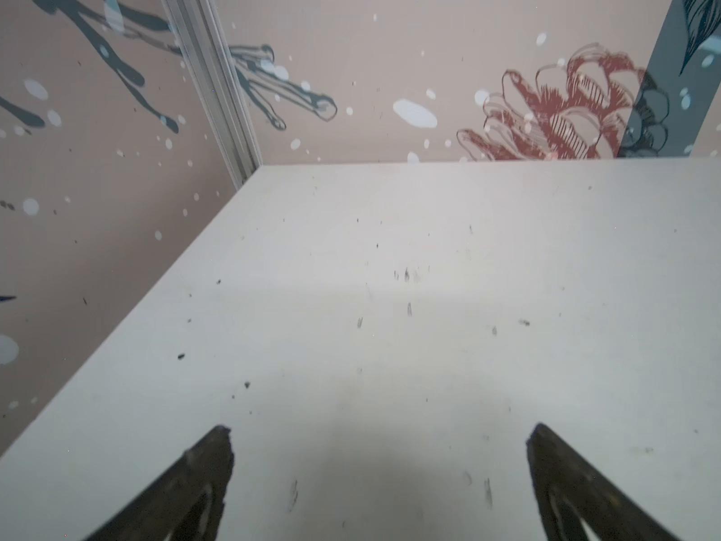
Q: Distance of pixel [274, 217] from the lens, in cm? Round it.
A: About 36 cm
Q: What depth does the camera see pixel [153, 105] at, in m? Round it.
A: About 0.36 m
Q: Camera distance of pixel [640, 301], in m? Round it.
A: About 0.22 m
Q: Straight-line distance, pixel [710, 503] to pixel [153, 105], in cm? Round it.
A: About 54 cm
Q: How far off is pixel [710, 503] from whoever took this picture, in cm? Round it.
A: About 13 cm
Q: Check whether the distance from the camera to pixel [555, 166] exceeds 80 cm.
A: No
